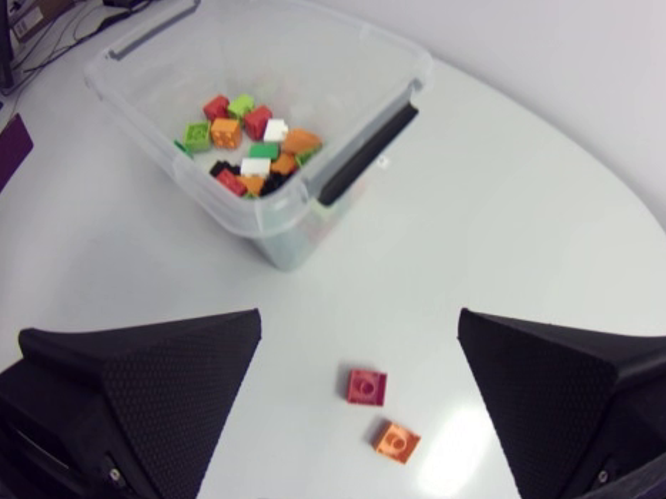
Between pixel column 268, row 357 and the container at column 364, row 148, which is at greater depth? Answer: Pixel column 268, row 357 is further away.
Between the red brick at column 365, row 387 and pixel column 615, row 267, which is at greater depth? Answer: Pixel column 615, row 267 is further away.
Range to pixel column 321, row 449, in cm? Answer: It's roughly 26.1 centimetres from the lens.
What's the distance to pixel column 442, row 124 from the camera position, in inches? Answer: Its depth is about 16.1 inches.
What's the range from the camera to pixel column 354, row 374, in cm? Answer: Pixel column 354, row 374 sits about 27.3 centimetres away.
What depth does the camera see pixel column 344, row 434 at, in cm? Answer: Roughly 26.7 centimetres.
